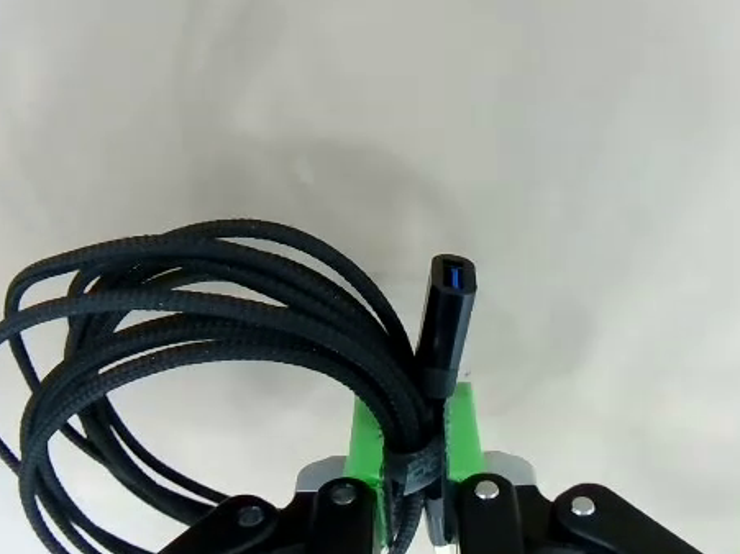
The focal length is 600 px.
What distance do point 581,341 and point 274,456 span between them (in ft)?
0.438

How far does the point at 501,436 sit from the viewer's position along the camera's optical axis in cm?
23.5

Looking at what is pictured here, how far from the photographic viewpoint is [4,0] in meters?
0.165

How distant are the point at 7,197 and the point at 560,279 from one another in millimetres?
208

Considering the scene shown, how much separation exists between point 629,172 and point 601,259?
33 millimetres

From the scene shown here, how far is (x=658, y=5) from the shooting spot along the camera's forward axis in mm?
163

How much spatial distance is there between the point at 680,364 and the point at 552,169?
0.339ft

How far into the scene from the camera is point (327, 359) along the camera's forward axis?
12.8cm

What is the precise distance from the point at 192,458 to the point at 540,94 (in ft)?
0.659

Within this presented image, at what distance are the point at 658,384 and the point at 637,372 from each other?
0.013m

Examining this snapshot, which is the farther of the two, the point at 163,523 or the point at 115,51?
the point at 163,523

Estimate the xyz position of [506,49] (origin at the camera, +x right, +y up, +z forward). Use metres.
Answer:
(0.041, 0.071, 0.172)

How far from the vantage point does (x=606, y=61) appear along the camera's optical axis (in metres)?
0.172

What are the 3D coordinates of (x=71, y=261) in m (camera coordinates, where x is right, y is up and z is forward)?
(-0.070, 0.003, 0.127)

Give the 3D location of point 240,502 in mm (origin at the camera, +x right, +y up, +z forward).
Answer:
(-24, -42, 103)

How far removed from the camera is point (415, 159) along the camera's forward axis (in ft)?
0.617

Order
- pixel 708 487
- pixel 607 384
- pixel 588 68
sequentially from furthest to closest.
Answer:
pixel 708 487, pixel 607 384, pixel 588 68

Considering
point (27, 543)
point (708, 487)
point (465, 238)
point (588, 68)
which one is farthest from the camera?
point (27, 543)

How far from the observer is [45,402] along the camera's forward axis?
0.126 metres

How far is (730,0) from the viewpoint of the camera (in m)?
0.160

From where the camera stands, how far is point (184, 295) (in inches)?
4.74

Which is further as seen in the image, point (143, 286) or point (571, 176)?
point (571, 176)

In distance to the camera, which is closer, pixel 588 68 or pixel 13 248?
pixel 588 68
